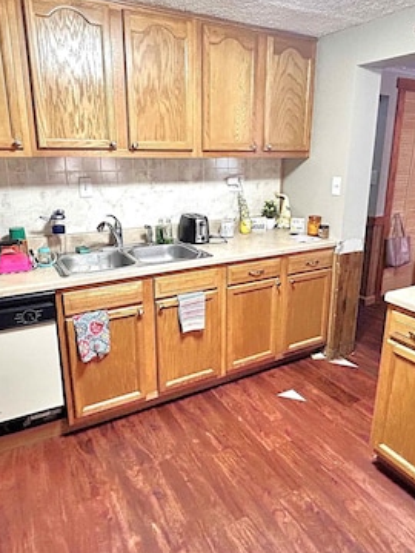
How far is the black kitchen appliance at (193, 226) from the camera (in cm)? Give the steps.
Edge pixels: (177, 228), (209, 228)
Physical span ≈ 20.5 cm
Span in the image = 209 − 177 = 32 px
Focal length ≈ 400 px
Distance = focal length × physical span / span in the image = 400 × 20.5 / 32 = 256.2 cm
